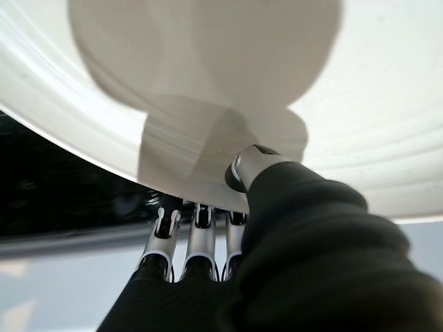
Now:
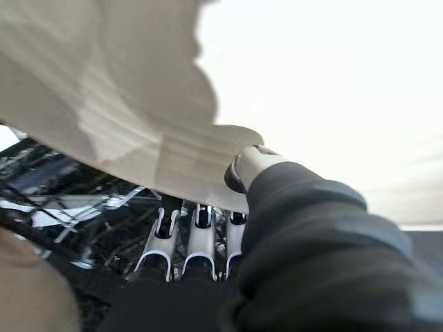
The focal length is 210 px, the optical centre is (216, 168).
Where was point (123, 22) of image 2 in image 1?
out of view
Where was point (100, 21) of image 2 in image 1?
out of view
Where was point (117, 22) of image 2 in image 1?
out of view
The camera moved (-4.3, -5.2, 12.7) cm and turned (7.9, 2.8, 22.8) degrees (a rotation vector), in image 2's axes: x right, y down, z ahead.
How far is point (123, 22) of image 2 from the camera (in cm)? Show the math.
Match in image 1: out of view, so can't triangulate
Depth by eye ≈ 8.7 cm
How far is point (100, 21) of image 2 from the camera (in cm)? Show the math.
Match in image 1: out of view, so can't triangulate
Depth by eye ≈ 8.6 cm
